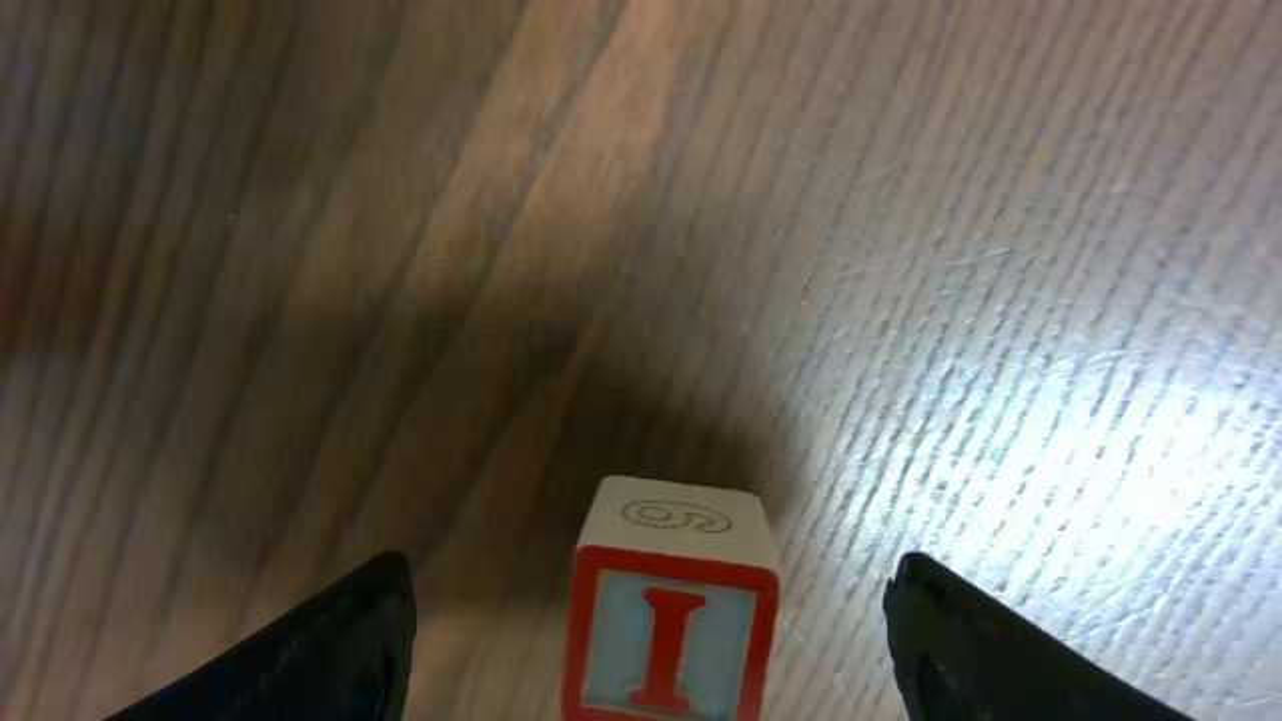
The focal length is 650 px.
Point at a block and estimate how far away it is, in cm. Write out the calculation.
Pixel: (674, 587)
Opposite edges: (570, 596), (774, 614)
Size in the image = √((774 − 570)² + (614 − 596)²) = 205 px
Physical size ≈ 2.9 cm
Distance = focal length × physical size ÷ size in the image = 650 × 2.9 ÷ 205 = 9.2 cm
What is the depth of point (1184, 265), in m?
0.11
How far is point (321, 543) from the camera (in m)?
0.13
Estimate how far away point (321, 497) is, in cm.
12.7
